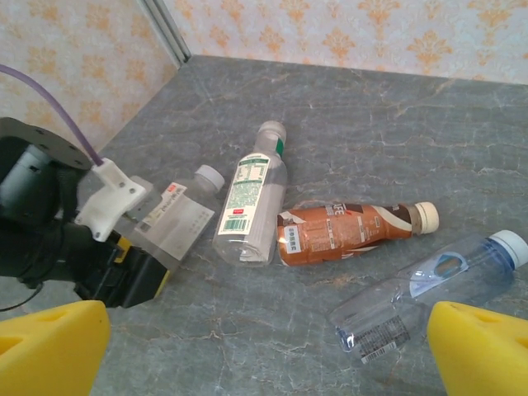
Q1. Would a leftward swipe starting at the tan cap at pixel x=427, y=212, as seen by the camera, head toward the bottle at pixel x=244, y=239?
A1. yes

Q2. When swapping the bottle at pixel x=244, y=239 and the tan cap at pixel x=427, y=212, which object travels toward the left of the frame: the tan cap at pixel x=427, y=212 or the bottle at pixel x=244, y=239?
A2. the tan cap

